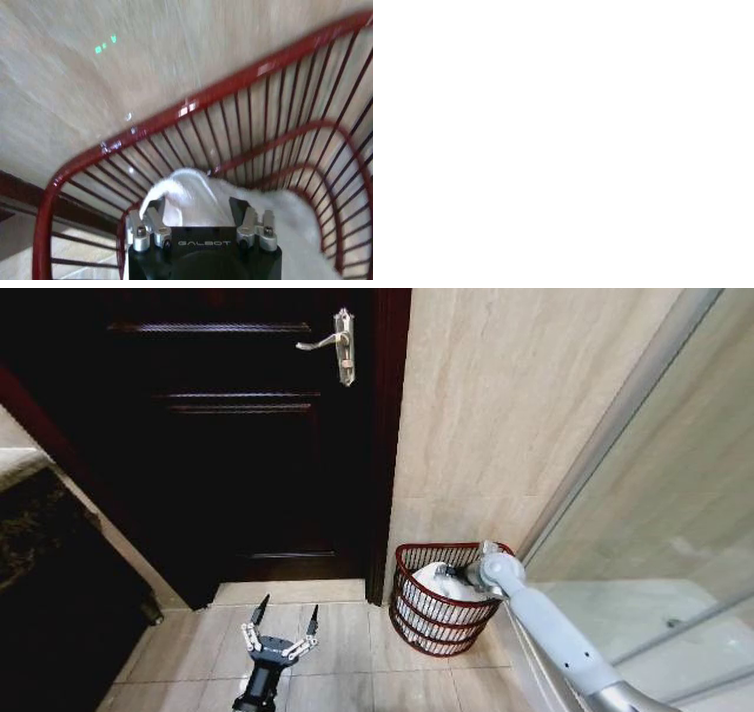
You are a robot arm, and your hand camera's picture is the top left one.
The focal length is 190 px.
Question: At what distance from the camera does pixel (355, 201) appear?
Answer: About 351 millimeters

